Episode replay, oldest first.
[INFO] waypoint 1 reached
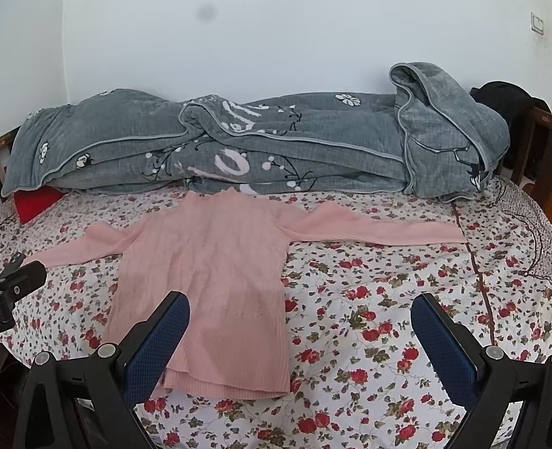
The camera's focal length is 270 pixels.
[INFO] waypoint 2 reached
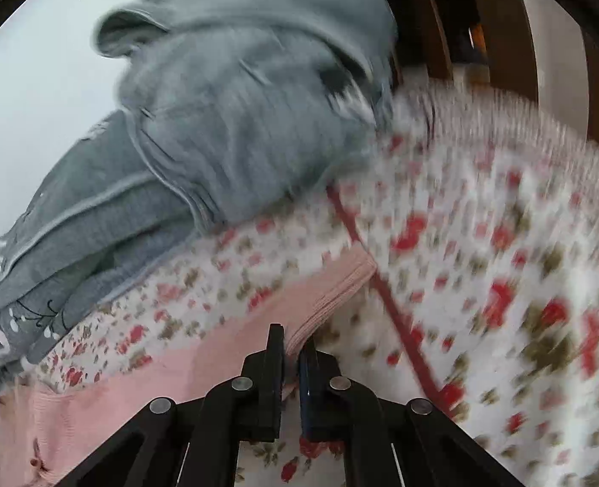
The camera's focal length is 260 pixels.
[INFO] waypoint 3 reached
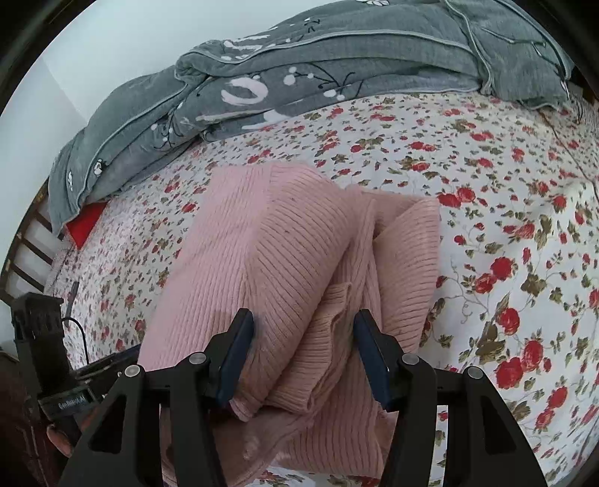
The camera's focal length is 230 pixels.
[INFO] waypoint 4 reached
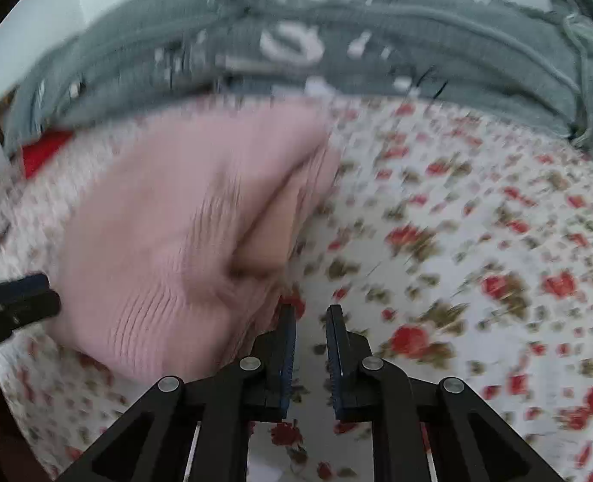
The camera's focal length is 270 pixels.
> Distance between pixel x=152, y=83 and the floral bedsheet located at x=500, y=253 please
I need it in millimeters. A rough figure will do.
578mm
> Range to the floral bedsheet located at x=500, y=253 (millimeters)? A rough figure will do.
150mm
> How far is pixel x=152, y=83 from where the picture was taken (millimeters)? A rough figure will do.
389mm
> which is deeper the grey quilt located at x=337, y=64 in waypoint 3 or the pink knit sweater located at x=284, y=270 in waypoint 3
the grey quilt
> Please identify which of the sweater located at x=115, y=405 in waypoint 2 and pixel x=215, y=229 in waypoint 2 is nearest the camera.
the sweater located at x=115, y=405 in waypoint 2
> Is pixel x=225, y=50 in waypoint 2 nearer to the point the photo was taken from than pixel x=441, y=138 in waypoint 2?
yes
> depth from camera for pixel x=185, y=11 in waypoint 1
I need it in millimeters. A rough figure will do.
723mm
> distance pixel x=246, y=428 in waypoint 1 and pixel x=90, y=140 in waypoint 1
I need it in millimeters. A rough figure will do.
844mm
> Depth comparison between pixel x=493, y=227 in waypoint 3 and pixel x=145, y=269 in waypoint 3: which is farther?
pixel x=145, y=269 in waypoint 3
